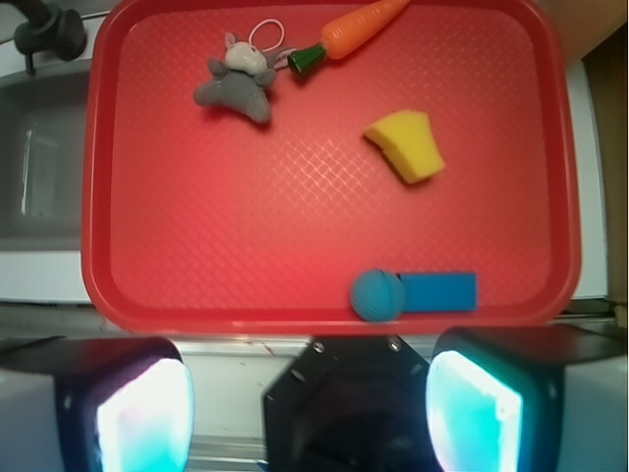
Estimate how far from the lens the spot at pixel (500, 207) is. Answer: Somewhere near 26.7cm.
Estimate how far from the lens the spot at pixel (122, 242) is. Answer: Somewhere near 27.5cm.
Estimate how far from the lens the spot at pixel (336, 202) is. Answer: Somewhere near 27.1cm.
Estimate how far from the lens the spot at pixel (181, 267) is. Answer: Somewhere near 27.3cm.
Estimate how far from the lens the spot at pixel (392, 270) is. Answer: Somewhere near 26.8cm.
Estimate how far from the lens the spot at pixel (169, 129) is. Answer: Somewhere near 27.7cm.
